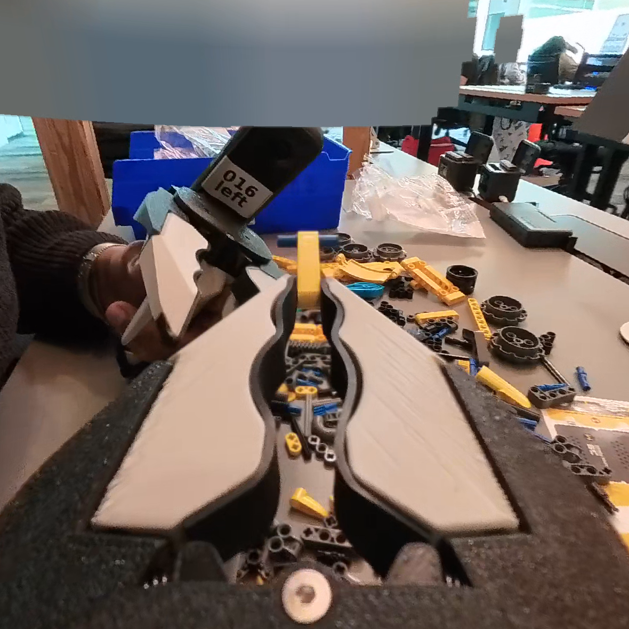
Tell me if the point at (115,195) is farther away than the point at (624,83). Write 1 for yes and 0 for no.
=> 1
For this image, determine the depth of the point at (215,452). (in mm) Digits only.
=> 74
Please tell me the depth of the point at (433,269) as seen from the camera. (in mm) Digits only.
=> 445
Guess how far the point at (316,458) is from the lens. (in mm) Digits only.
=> 252
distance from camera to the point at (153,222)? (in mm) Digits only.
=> 204
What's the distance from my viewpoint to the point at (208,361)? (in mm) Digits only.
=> 96
